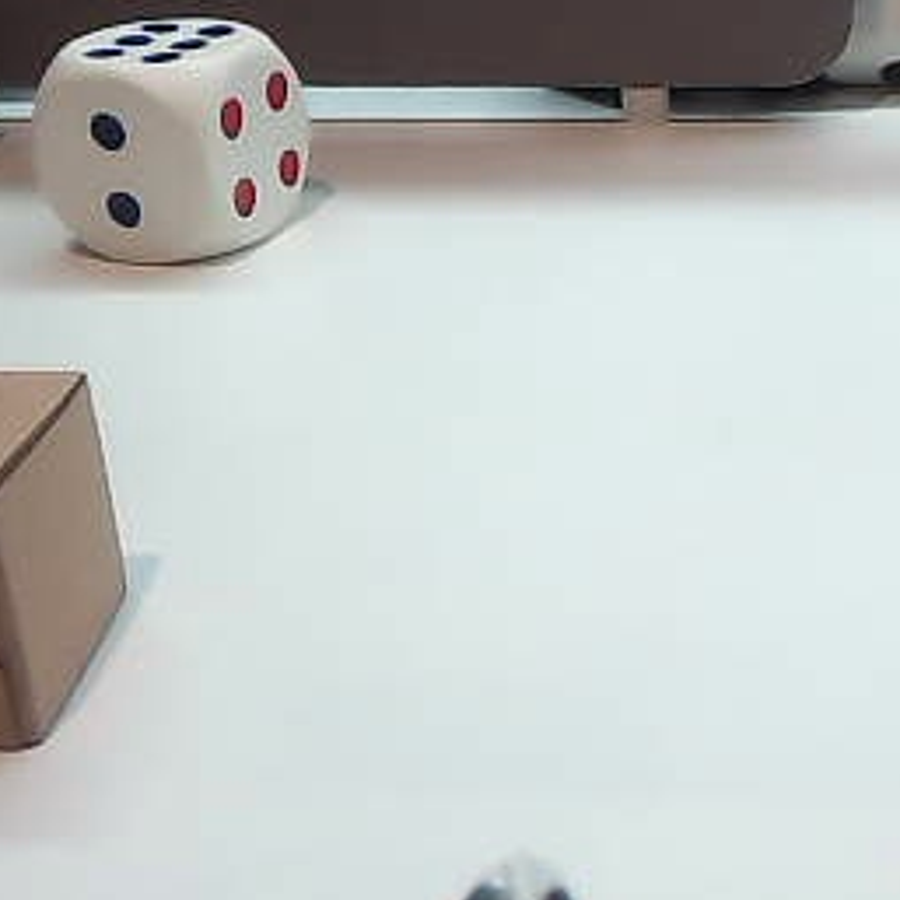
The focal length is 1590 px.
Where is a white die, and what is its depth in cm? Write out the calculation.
Position in the image: (169, 120)
Edges: (33, 140), (306, 140)
Size in pixels = 306 − 33 = 273 px
True size ≈ 10.5 cm
Distance from the camera = focal length × true size ÷ size in pixels = 1590 × 10.5 ÷ 273 = 61.2 cm
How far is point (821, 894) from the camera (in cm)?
32.2
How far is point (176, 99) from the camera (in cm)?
60.5
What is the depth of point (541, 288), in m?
0.601
